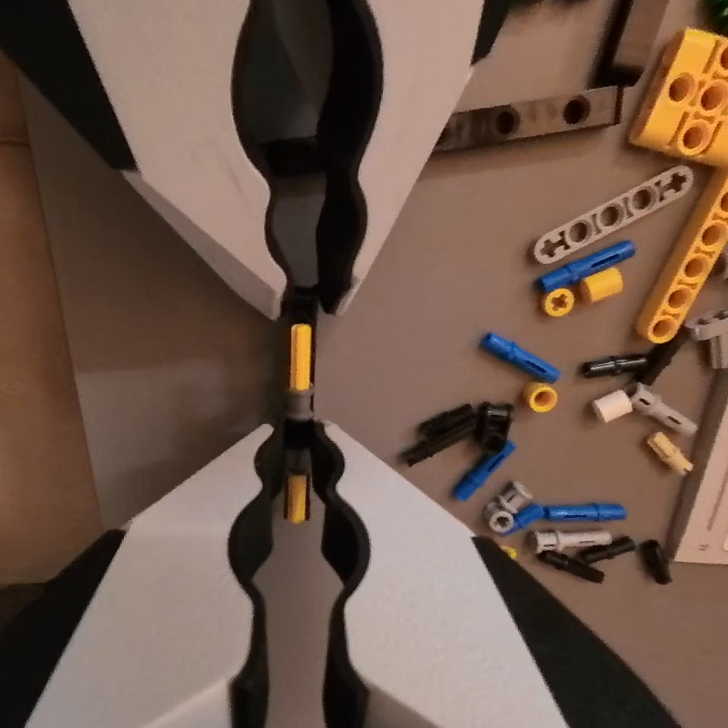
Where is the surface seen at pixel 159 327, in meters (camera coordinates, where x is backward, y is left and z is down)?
(-0.168, 0.062, -0.009)

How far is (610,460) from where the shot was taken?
0.606ft

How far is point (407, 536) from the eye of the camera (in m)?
0.091

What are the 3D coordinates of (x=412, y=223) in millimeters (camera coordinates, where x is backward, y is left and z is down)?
(-165, -12, -35)

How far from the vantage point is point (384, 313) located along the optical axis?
17.1 centimetres

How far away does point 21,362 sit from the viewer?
0.193 m

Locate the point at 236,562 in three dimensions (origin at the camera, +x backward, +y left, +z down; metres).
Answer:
(-0.086, 0.021, 0.033)

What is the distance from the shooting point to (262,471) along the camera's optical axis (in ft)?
0.360

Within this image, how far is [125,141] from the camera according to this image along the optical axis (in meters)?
0.094

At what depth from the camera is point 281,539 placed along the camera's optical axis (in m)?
0.187

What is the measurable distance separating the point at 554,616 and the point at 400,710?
2.8cm

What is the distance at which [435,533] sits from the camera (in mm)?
92

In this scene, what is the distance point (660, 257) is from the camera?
0.171 m
